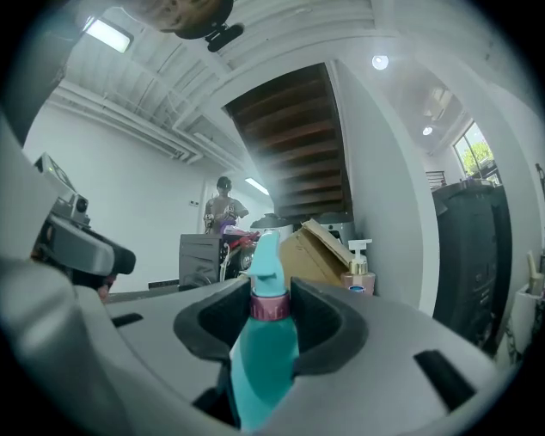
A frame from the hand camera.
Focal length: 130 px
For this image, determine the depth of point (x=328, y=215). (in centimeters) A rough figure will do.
Estimated at 129 centimeters.

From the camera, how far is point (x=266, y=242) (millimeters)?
Looks like 106 millimeters.

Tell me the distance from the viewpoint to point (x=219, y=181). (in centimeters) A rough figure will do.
158 centimeters or so.

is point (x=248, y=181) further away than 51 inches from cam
yes

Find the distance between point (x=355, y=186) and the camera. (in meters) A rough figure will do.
Approximately 1.61 meters.

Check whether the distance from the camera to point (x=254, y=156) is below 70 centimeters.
no

